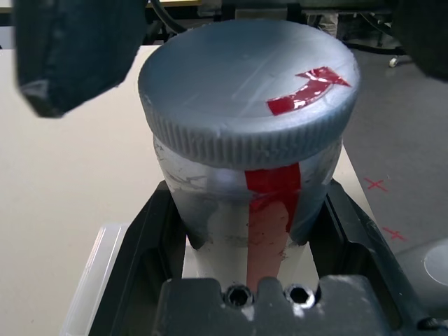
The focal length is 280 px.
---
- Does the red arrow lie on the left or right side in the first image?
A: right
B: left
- A
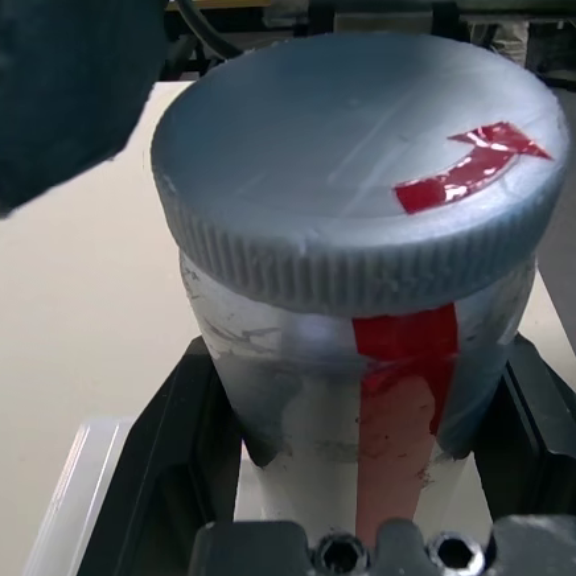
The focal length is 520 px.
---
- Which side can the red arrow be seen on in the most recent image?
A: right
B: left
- A
